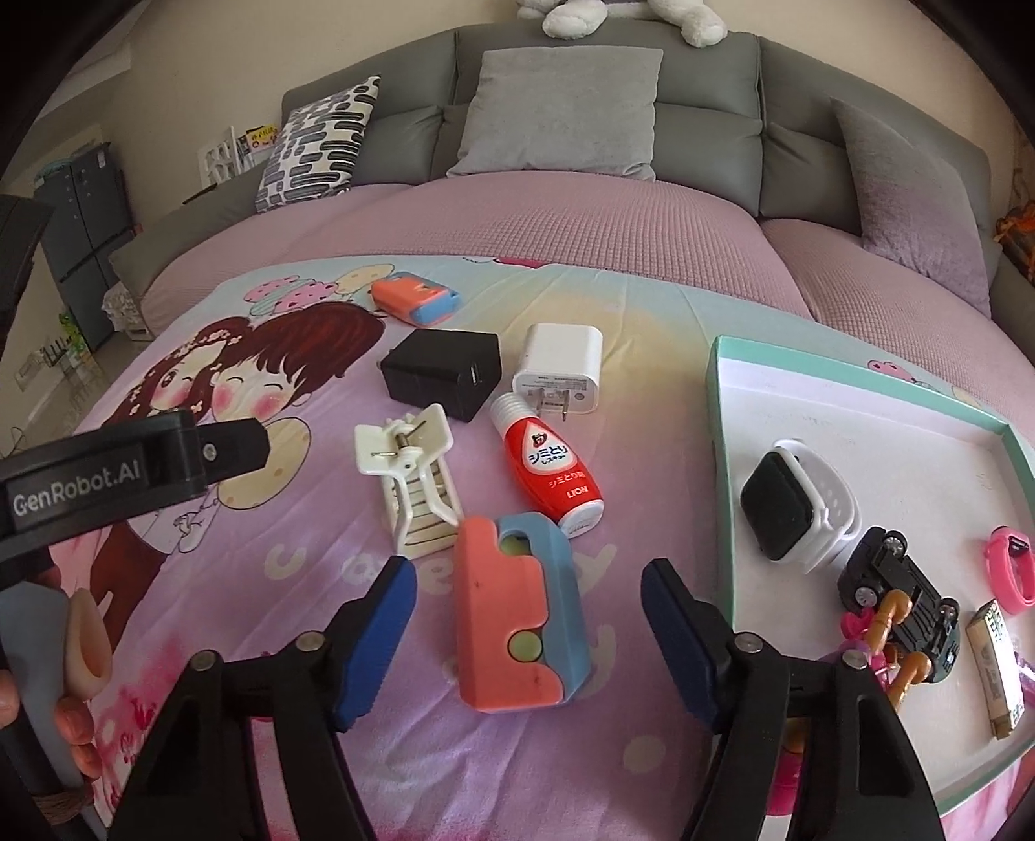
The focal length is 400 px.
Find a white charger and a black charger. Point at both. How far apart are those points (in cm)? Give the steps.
White charger: at (560, 369), depth ≈ 18.5 cm
Black charger: at (444, 372), depth ≈ 18.1 cm
Difference in the image plane ≈ 5.5 cm
Depth difference = 18.5 - 18.1 = 0.4 cm
Distance = √(difference in the image plane² + depth difference²) = √(5.5² + 0.4²) = 5.5 cm
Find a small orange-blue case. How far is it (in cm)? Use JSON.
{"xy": [418, 297], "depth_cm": 25.2}
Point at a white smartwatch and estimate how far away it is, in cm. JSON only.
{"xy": [796, 502], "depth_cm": 11.7}
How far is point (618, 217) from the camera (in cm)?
41.3
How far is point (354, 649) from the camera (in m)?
0.071
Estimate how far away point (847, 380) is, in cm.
17.2
